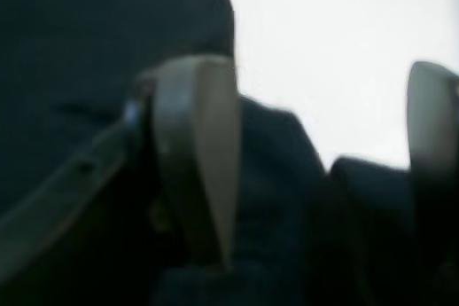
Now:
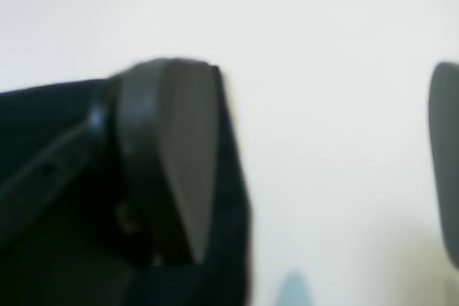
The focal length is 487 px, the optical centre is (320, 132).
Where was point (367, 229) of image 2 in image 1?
[338, 24]
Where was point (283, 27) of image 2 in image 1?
out of view
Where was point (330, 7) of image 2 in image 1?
out of view
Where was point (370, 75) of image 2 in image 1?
out of view
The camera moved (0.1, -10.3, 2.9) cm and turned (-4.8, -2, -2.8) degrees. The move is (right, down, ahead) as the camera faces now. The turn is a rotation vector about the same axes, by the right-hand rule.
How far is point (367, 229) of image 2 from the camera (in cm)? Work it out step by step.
In image 1: (338, 24)
Lens distortion: small
Without the rotation = (338, 24) rotated by (4.8, 2, 2.8) degrees = (362, -19)
Shift in y = -19 - 229 = -248 px
Pixels from centre = -19 - 132 = -151 px
Depth = (focal length * move down - pixels from centre * move ahead) / shift = (487 * (-10.3) - (-151) * 2.9) / (-248) = (-5016.1 - (-437.9)) / (-248) = -4578.2 / (-248) = 18.5 cm
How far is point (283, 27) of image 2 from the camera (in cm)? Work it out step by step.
In image 1: out of view, so can't triangulate
Depth by eye ≈ 21.1 cm
